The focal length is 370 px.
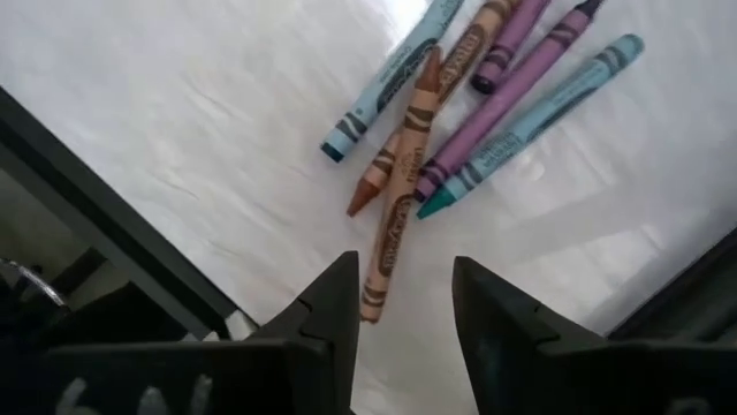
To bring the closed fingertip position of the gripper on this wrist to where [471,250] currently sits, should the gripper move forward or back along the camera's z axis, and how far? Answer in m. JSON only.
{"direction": "forward", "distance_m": 0.025}

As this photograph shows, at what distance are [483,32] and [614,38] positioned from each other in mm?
47

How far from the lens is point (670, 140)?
0.132 m

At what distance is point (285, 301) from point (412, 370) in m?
0.055

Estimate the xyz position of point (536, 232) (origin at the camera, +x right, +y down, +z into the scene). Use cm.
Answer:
(5.9, 0.8, 13.5)

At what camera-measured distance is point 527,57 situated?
119 mm

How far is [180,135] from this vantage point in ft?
0.392

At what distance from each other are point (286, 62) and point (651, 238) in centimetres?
14.5

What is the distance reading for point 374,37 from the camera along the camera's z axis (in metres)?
0.118

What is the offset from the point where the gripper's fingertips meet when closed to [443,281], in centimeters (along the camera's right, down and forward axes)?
(1.5, 0.7, 2.7)

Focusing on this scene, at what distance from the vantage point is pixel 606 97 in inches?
5.03

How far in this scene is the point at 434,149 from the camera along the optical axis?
0.126m

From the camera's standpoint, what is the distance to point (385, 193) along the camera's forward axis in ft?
0.417

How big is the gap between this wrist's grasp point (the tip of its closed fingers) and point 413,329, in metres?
0.039

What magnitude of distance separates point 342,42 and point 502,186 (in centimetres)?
7.2

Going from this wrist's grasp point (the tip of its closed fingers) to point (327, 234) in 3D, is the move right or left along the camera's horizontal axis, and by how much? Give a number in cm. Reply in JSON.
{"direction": "left", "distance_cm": 2.6}

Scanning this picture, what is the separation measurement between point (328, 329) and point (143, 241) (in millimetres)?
90

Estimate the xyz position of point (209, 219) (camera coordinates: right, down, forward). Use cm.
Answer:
(-5.5, 0.3, 12.6)

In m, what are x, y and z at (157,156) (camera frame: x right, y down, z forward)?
(-0.070, -0.017, 0.120)

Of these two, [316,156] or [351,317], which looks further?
[316,156]

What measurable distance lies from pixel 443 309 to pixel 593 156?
7.6 cm

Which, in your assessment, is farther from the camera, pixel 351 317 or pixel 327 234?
pixel 327 234

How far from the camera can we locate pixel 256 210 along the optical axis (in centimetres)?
12.6

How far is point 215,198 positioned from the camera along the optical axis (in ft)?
0.408
